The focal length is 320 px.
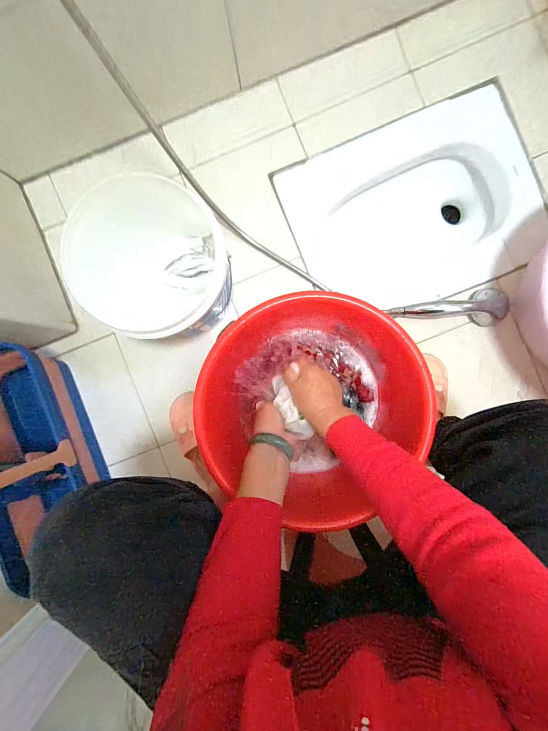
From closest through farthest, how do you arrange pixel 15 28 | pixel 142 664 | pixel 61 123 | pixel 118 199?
pixel 142 664 → pixel 118 199 → pixel 15 28 → pixel 61 123

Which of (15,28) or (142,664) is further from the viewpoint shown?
(15,28)

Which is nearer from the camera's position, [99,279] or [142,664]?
[142,664]

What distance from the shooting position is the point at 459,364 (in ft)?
2.385

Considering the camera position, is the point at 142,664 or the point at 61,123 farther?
the point at 61,123

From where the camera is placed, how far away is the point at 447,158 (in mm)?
786

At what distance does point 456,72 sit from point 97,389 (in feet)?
3.679

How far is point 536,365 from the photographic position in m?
0.689

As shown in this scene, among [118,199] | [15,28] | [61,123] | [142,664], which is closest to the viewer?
[142,664]

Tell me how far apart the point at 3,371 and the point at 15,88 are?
0.623 m

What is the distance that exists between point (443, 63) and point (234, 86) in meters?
0.482

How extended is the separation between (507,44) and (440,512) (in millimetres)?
1017

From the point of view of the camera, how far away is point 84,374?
2.486 feet

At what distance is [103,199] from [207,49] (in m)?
0.416

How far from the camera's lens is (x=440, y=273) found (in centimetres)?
76.7

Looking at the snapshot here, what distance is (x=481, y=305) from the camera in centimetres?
68.7

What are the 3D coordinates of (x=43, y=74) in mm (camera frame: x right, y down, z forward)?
(-531, -669, 728)

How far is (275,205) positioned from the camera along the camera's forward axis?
2.440ft

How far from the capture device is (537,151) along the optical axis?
71.2cm

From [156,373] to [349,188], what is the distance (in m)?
0.685

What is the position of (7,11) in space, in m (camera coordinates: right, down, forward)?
(-0.542, -0.719, 0.642)

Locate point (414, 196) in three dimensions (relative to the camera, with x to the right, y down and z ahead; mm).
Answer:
(375, -452, 846)

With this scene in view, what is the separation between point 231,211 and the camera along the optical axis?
0.730 meters
